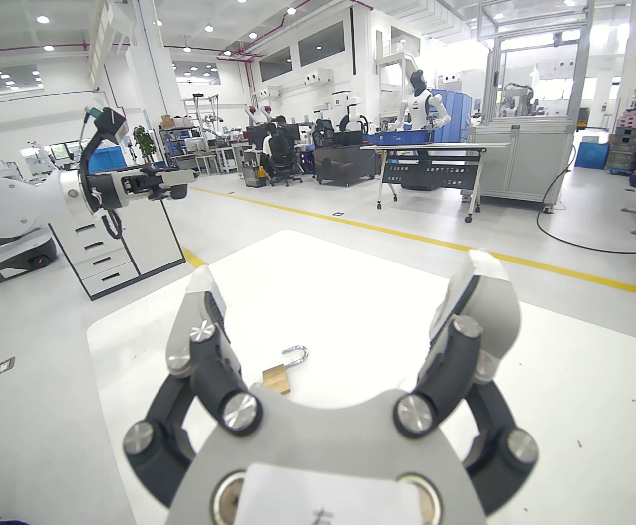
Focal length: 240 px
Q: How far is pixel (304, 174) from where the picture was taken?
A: 5.90 m
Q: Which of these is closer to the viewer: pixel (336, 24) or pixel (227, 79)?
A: pixel (336, 24)
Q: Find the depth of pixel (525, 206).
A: 2.53 m
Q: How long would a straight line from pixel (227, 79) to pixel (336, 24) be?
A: 3.21 m
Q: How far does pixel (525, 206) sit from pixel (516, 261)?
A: 1.38 m
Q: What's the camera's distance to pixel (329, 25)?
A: 5.51 m
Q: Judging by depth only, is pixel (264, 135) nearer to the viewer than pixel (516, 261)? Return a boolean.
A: false
